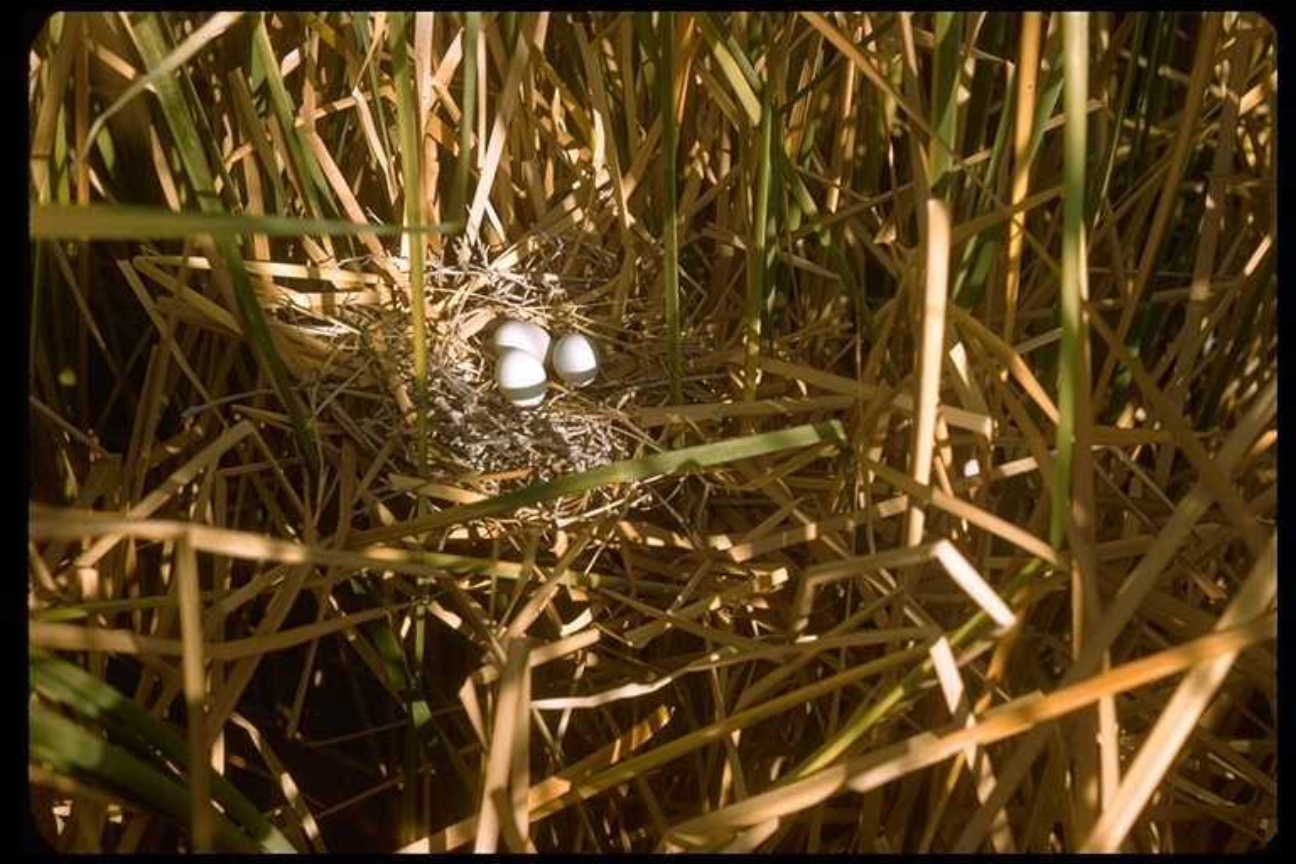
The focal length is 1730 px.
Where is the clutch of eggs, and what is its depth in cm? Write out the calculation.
Pixel: (534, 356)
Edges: (496, 361), (599, 358)
Apparent size = sqrt((599 - 496)**2 + (361 - 358)**2) = 103 px
Actual size ~ 6.4 cm
Depth = focal length * actual size / apparent size = 1730 * 6.4 / 103 = 107.5 cm
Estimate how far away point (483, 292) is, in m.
1.127
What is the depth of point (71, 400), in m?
1.050
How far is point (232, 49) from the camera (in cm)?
103.1
